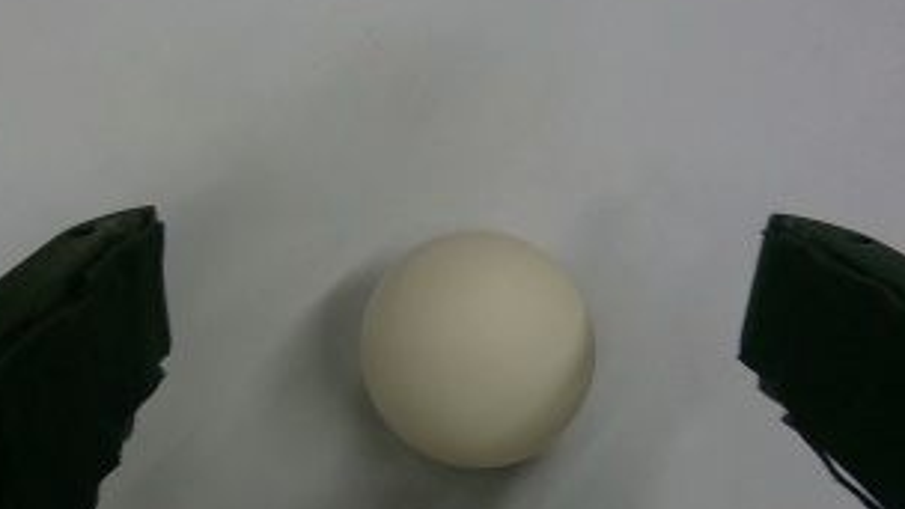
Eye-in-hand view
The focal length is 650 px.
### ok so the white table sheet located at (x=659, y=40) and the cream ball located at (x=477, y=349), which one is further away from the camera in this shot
white table sheet

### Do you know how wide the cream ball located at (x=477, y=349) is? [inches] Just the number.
1.5

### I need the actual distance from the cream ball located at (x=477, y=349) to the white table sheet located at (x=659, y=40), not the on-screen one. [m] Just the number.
0.119

